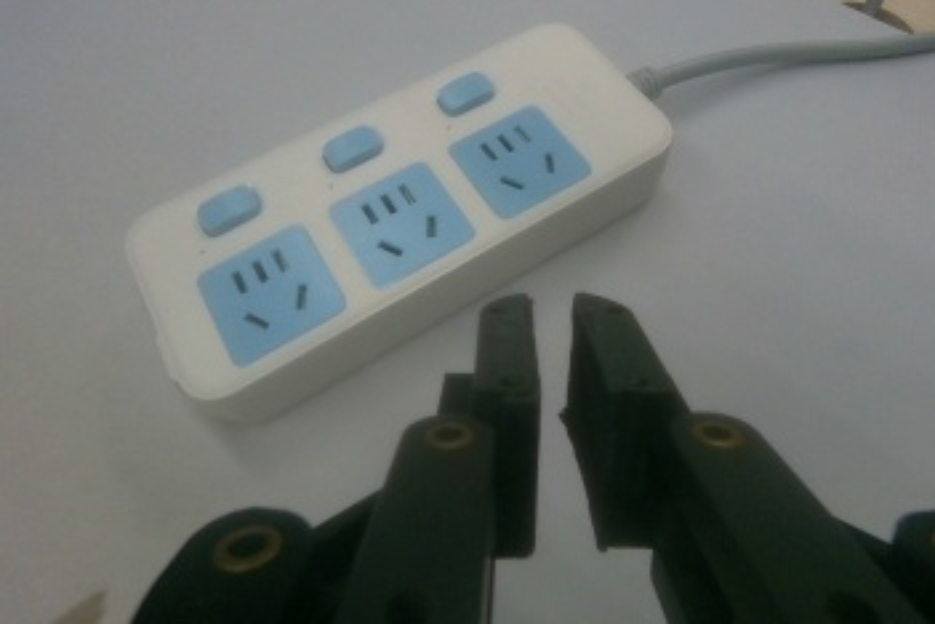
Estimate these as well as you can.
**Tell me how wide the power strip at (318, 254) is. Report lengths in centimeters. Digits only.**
7.5

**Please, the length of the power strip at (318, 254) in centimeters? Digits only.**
16.7

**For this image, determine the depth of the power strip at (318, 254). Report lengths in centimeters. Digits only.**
16.9

